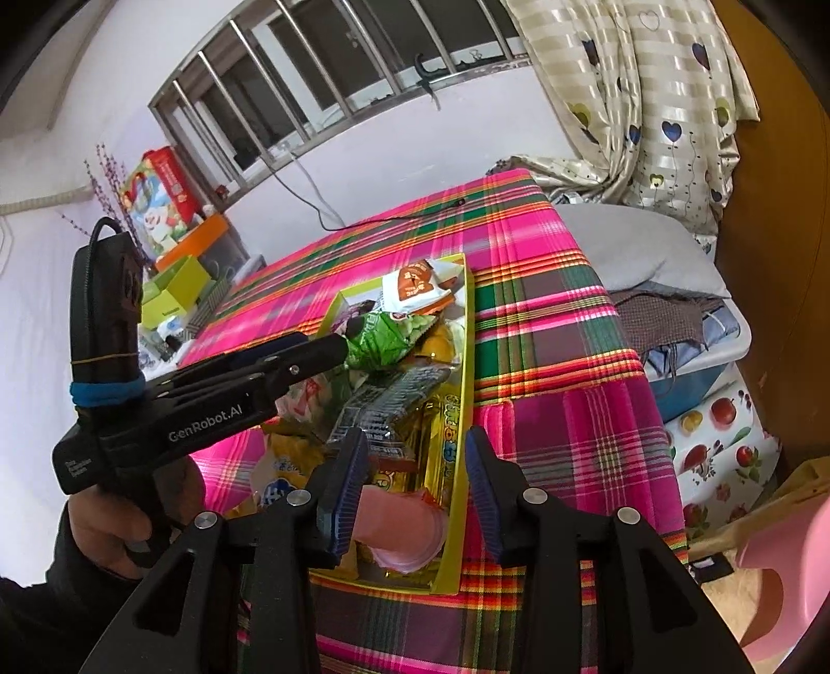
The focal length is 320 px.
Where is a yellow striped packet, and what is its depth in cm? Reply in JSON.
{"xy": [441, 457], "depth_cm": 17.2}
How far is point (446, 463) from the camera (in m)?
0.170
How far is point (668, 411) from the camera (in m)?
0.559
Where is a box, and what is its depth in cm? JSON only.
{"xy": [457, 519], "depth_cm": 14.3}
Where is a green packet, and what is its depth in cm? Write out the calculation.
Position in the image: (389, 337)
Edge pixels: (387, 367), (393, 313)
Apparent span = √((393 - 387)² + (367 - 313)²) = 54 px
True span ≈ 3.7 cm
Distance from the camera = focal length · true span / apparent span = 320 · 3.7 / 54 = 21.9 cm
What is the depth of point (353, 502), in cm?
8.6
